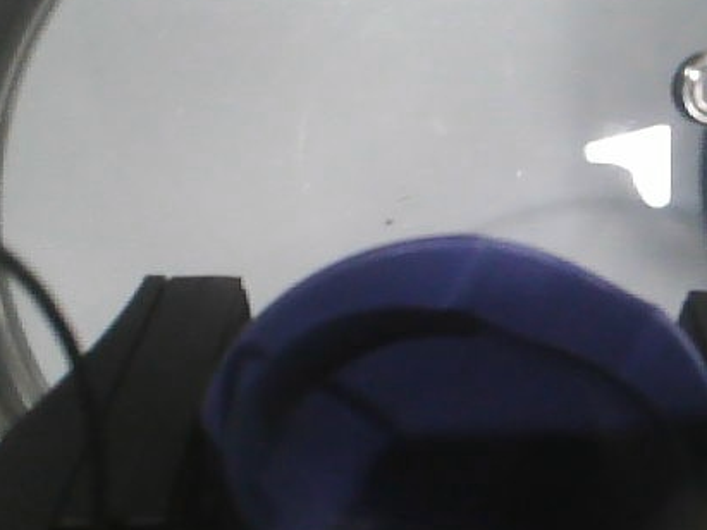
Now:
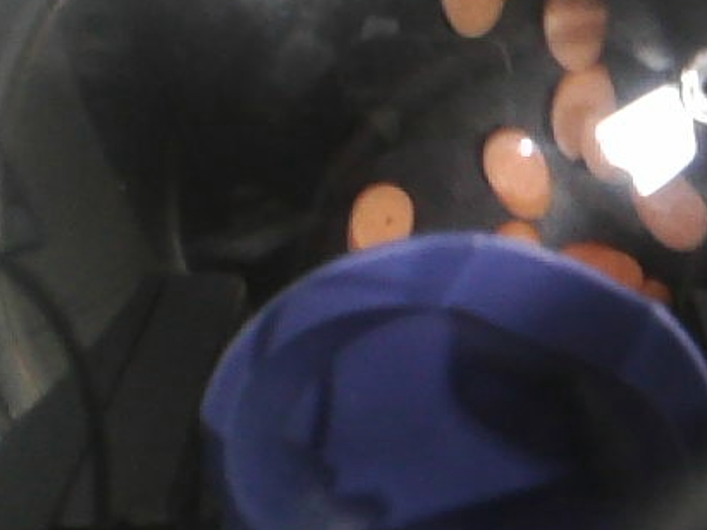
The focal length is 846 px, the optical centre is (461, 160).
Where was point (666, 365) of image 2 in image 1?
on the gripper
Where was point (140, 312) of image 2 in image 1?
on the gripper
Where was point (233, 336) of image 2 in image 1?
on the gripper
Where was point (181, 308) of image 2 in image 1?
on the gripper
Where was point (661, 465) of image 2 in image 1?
on the gripper
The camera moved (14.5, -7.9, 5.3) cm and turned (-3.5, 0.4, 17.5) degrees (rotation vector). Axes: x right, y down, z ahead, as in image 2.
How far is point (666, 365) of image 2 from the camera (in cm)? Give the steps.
In image 1: it moves with the camera, so can't triangulate
Estimated depth ~ 6.8 cm
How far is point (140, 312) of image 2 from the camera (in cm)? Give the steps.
In image 1: it moves with the camera, so can't triangulate
Estimated depth ~ 7.3 cm
